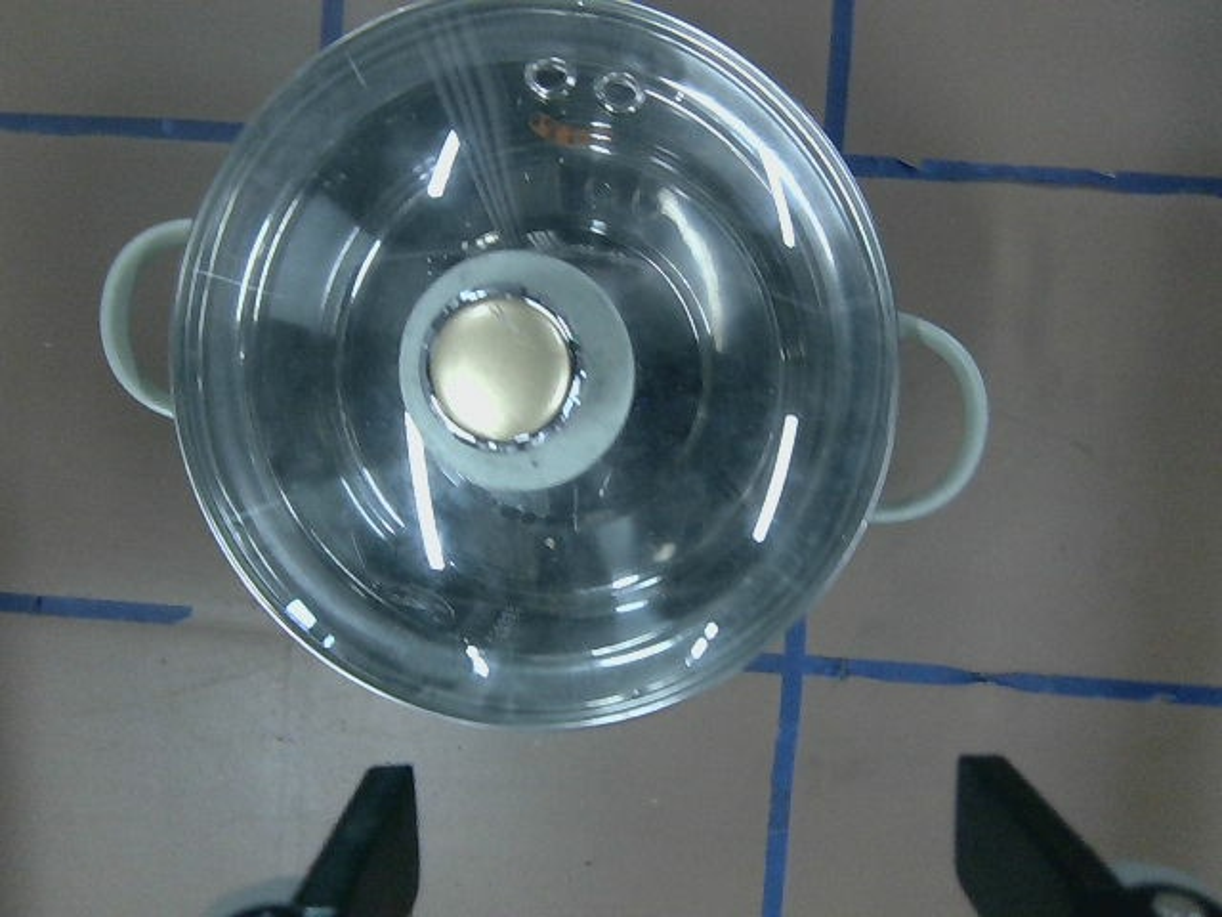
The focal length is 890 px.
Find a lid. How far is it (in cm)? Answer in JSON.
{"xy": [537, 323], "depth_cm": 23.0}
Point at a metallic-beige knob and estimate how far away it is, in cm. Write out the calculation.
Pixel: (499, 354)
Opposite edges: (434, 390), (568, 348)
Size in the image = sqrt((568 - 434)**2 + (390 - 348)**2) = 140 px
Actual size ~ 3.7 cm
Depth = focal length * actual size / size in the image = 890 * 3.7 / 140 = 23.5 cm
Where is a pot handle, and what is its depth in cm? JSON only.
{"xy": [163, 237], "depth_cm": 30.9}
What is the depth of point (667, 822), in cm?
43.7
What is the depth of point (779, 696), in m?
0.43
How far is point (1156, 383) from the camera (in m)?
0.41
